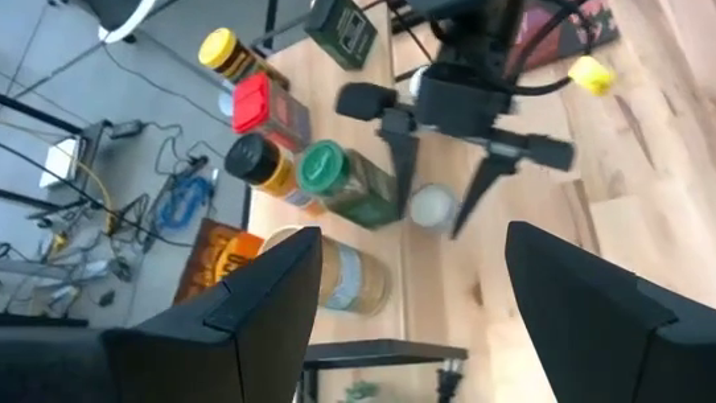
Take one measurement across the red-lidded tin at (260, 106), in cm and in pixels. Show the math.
Actual size ≈ 9.1 cm
Opposite edges: (232, 96), (309, 123)
Size in the image = √((309 - 232)² + (123 - 96)²) = 82 px
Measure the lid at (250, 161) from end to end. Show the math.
Actual size ≈ 4.0 cm
Opposite edges: (240, 177), (266, 139)
Size in the image = √((266 - 240)² + (177 - 139)²) = 46 px
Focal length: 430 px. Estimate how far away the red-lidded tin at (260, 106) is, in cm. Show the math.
Distance from the camera = focal length × actual size / size in the image = 430 × 9.1 / 82 = 47.7 cm
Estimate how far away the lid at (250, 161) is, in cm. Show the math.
Distance from the camera = focal length × actual size / size in the image = 430 × 4.0 / 46 = 37.4 cm
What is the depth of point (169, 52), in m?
2.745
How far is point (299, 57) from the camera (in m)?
0.573
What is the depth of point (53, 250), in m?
2.556
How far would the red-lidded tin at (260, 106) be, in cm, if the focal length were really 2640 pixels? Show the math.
Distance from the camera = focal length × actual size / size in the image = 2640 × 9.1 / 82 = 293.0 cm
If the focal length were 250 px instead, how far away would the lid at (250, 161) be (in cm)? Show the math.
Distance from the camera = focal length × actual size / size in the image = 250 × 4.0 / 46 = 21.7 cm
